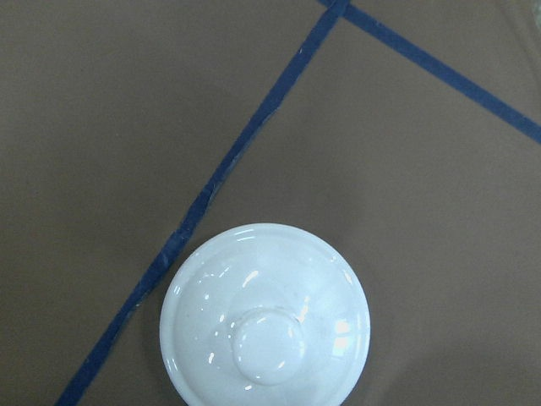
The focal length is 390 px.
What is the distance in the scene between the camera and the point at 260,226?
0.20 m

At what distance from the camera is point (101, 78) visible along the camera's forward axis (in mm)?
221

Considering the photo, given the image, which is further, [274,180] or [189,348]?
[274,180]

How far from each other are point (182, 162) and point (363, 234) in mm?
108

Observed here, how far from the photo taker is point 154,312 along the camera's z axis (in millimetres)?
211

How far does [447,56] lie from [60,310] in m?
0.26

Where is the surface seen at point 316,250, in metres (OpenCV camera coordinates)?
(0.024, 0.024, 0.206)

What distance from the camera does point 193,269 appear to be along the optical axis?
7.91 inches

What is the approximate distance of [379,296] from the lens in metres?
0.22

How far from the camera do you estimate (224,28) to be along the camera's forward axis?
227mm

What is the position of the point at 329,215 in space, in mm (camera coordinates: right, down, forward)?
(33, 6, 220)

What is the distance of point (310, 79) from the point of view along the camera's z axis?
0.23m

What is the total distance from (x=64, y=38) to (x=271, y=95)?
4.78 inches

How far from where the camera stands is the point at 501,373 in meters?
0.22

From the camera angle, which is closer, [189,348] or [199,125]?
[189,348]

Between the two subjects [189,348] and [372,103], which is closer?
[189,348]

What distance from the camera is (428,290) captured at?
0.22 m

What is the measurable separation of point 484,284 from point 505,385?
56mm

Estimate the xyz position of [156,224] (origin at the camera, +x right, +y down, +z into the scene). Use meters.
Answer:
(-0.062, 0.010, 0.215)

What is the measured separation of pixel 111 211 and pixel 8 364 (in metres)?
0.10

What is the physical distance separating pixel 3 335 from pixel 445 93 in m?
0.28
